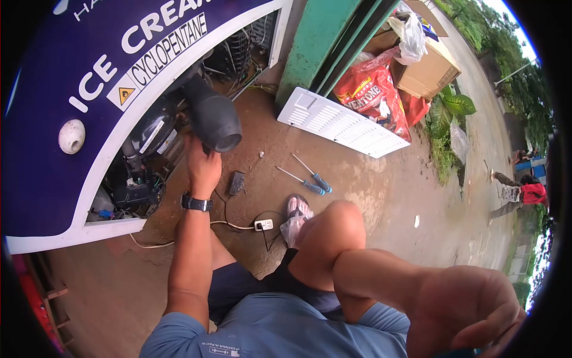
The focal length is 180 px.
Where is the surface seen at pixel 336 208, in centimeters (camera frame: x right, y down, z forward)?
(11.7, 6.7, 37.3)

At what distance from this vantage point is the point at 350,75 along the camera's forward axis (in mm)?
492

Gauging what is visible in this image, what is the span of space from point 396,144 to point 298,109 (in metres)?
0.518

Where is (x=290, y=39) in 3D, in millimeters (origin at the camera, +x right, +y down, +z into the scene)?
(30, -426, 453)

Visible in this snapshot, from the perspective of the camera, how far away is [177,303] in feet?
0.772

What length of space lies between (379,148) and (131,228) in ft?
3.557

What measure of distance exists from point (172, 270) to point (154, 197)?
7.19 inches

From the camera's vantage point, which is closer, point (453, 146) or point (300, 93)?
point (300, 93)

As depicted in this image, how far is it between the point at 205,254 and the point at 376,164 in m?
0.991

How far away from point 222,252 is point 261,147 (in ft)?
1.535

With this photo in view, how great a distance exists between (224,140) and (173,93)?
0.819 feet

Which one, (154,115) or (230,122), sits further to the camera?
(154,115)

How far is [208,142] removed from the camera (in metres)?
0.277

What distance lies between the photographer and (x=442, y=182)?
1.101 m

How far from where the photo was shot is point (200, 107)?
0.270 metres

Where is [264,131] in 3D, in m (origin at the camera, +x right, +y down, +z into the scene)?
(-0.076, -0.203, 0.813)

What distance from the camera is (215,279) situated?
19.04 inches

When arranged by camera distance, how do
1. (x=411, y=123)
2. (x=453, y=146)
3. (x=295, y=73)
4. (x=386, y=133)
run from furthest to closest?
(x=453, y=146) > (x=411, y=123) > (x=386, y=133) > (x=295, y=73)

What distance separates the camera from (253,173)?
2.570ft

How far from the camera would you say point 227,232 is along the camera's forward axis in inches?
29.98

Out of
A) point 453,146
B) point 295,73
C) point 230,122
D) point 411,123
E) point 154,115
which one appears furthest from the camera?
point 453,146

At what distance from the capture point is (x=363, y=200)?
0.926 metres

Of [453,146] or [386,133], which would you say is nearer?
[386,133]
